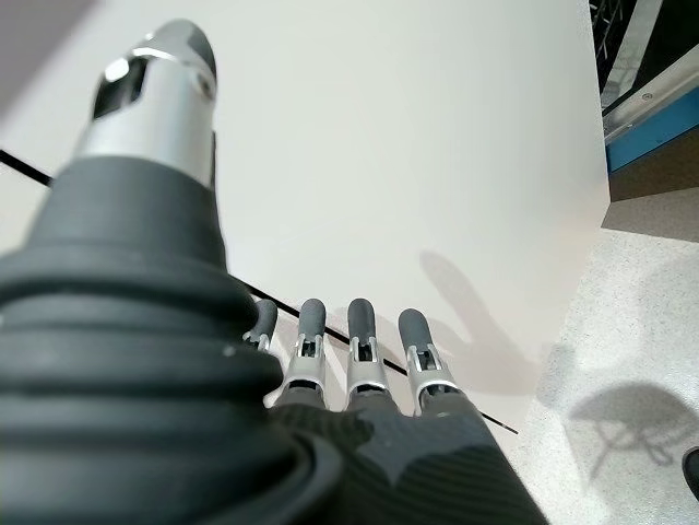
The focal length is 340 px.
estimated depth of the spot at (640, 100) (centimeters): 41
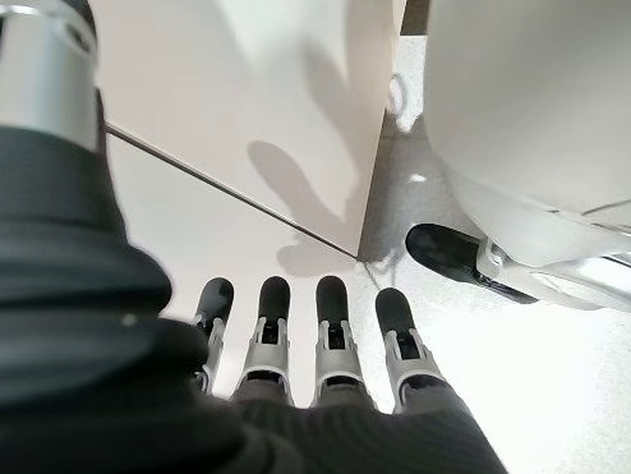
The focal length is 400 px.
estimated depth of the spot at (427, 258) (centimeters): 57
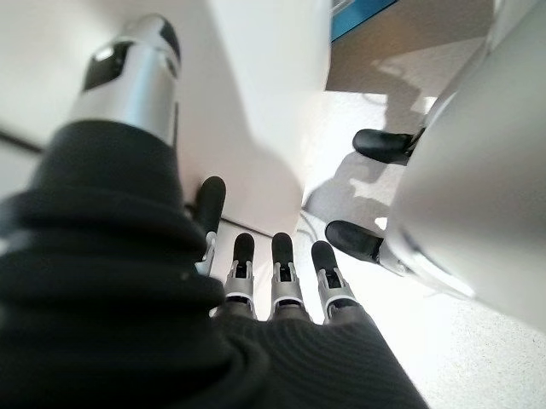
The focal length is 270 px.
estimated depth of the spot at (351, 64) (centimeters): 64
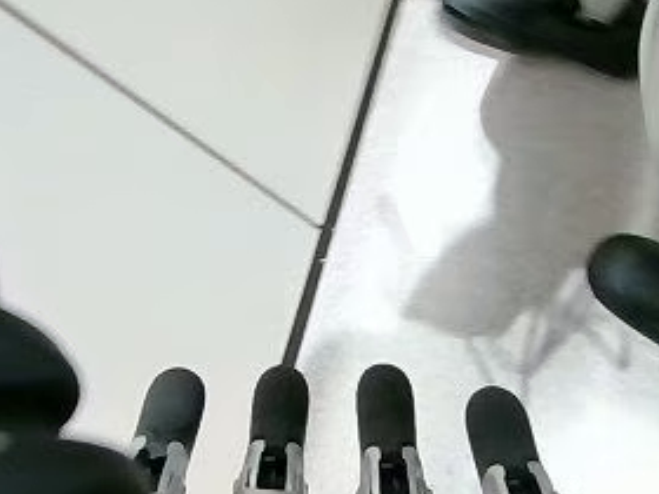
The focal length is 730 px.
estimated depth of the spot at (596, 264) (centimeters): 56
